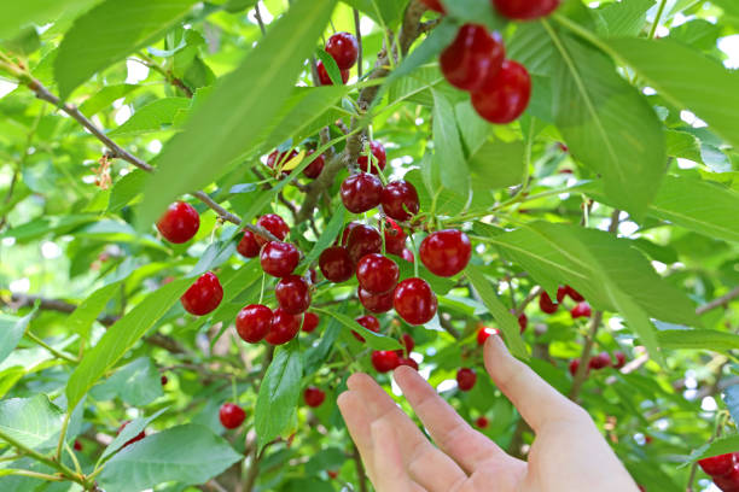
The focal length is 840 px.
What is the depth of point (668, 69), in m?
0.25
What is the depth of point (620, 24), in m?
0.37
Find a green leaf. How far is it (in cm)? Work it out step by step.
Location: (122, 338)
Edge pixels: (67, 398), (182, 279)
Apparent size = √((182 - 67)² + (398 - 279)²) = 165 px
Actual size ≈ 7.4 cm
Distance from the camera = focal length · actual size / apparent size = 840 · 7.4 / 165 = 37.7 cm
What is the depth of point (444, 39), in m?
0.24
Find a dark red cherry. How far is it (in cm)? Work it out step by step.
Location: (472, 57)
Edge pixels: (451, 83), (494, 33)
Apparent size = √((494 - 451)² + (83 - 33)²) = 66 px
Actual size ≈ 2.0 cm
Distance from the camera = focal length · actual size / apparent size = 840 · 2.0 / 66 = 25.5 cm
